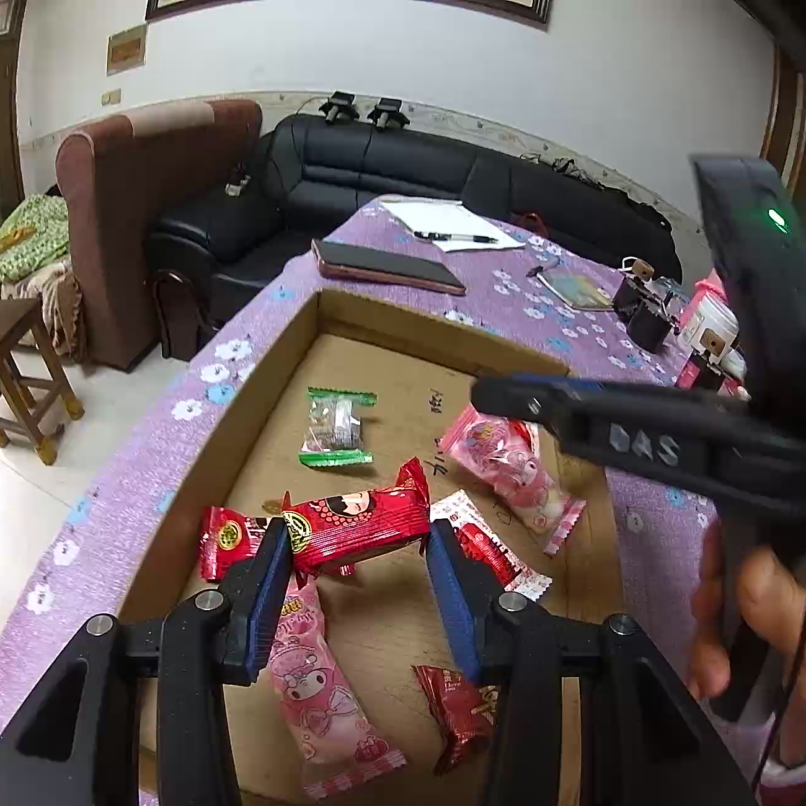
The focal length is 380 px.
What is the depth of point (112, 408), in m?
1.156
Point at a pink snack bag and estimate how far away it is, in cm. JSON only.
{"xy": [500, 449], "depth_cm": 19.2}
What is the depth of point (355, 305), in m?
0.270
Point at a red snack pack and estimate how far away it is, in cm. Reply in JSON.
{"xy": [338, 530], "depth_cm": 11.1}
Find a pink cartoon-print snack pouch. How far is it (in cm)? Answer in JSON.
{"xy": [341, 745], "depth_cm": 10.4}
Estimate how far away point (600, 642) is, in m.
0.062
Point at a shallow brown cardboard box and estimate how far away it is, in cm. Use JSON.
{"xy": [420, 362], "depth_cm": 28.3}
